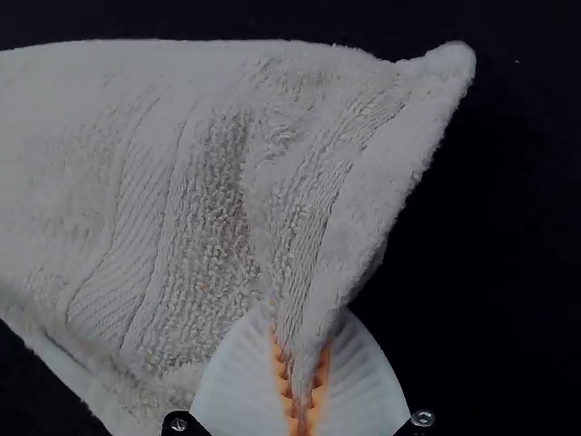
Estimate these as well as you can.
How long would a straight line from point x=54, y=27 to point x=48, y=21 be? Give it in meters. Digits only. 0.018
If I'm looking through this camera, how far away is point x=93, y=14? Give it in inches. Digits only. 9.2
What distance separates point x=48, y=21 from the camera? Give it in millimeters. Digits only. 258
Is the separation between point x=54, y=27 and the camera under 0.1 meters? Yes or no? No
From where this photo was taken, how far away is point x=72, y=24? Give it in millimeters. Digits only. 240
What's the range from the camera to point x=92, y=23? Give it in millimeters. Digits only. 231
